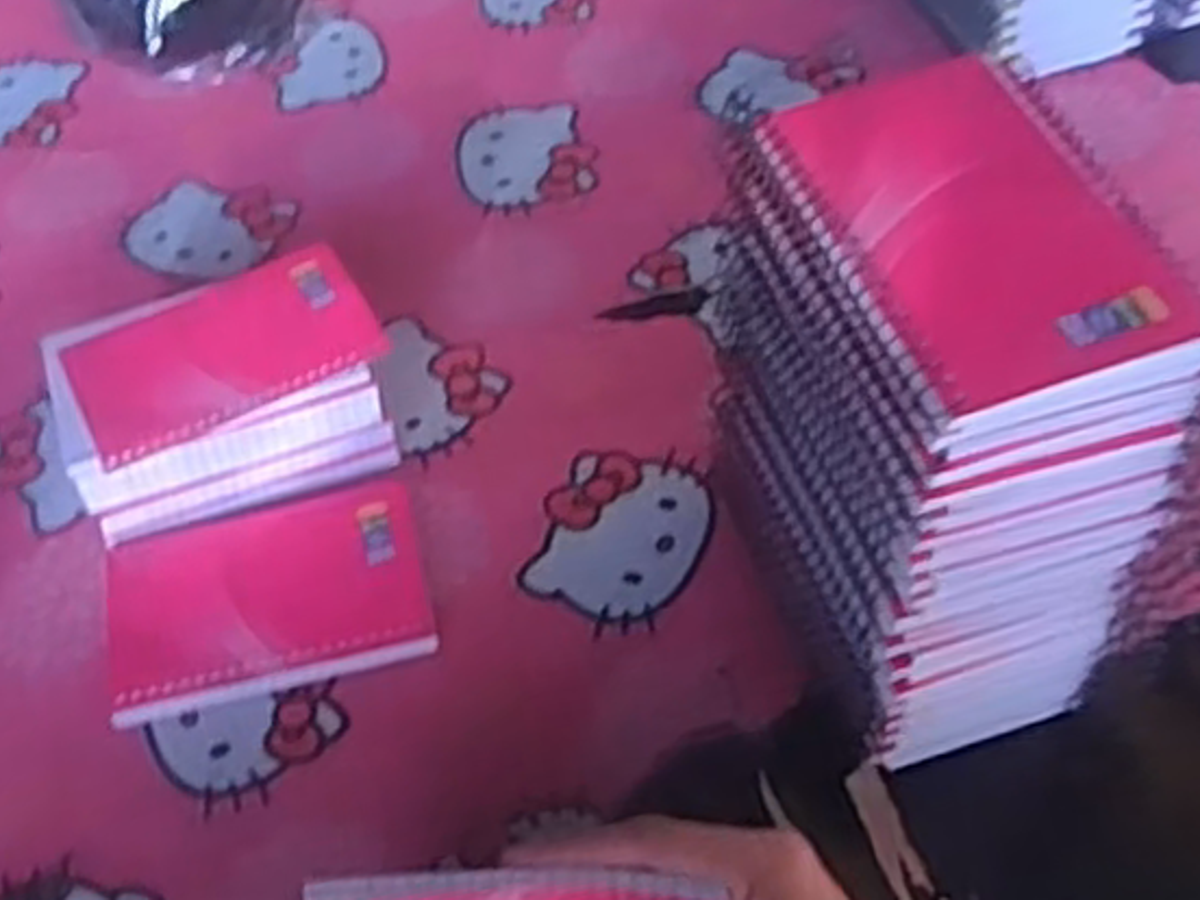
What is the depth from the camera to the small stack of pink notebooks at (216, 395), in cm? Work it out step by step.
Edge pixels: (57, 438), (386, 345)
Physical size parallel to the image plane ≈ 15.1 cm
Size in the image = √((386 - 57)² + (438 - 345)²) = 342 px
Focal length ≈ 1440 px
Depth = focal length · physical size / size in the image = 1440 · 15.1 / 342 = 63.6 cm
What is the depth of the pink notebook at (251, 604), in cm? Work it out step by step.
Edge pixels: (106, 640), (423, 562)
Physical size parallel to the image plane ≈ 13.4 cm
Size in the image = √((423 - 106)² + (640 - 562)²) = 326 px
Depth = focal length · physical size / size in the image = 1440 · 13.4 / 326 = 59.2 cm
